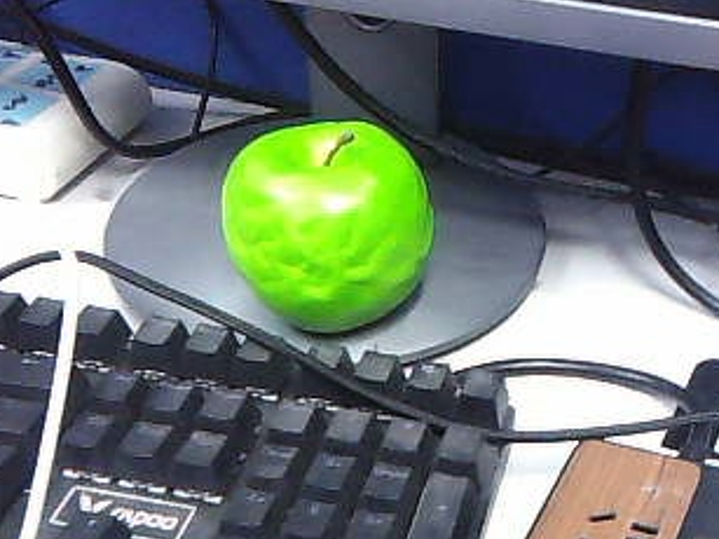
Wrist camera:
Operator: Is the spot at pixel (x=99, y=406) more remote from the camera than the spot at pixel (x=530, y=378)? Write 1 for yes and 0 for no.
Robot: 0
Operator: Is the spot at pixel (x=509, y=10) further away from the camera than the spot at pixel (x=78, y=181)? Write 1 for yes and 0 for no.
Robot: 0
Operator: Does the spot at pixel (x=291, y=94) fall at a range of less than 90 cm from the camera? Write 1 for yes and 0 for no.
Robot: 1
Operator: distance from camera to the spot at pixel (x=167, y=298) in centimetres?
Robot: approximately 41.4 cm
Operator: How far into the scene is the spot at pixel (x=490, y=10), counting from the camera in centimetres?
Robot: approximately 37.7 cm
Operator: Measure how far the spot at pixel (x=490, y=10) and the spot at pixel (x=291, y=94) are from each other. (in centimetres)
Robot: approximately 24.2 cm
Operator: What's the 3D distance the spot at pixel (x=530, y=378) to the spot at pixel (x=78, y=181) in centimetres?
Robot: approximately 26.0 cm
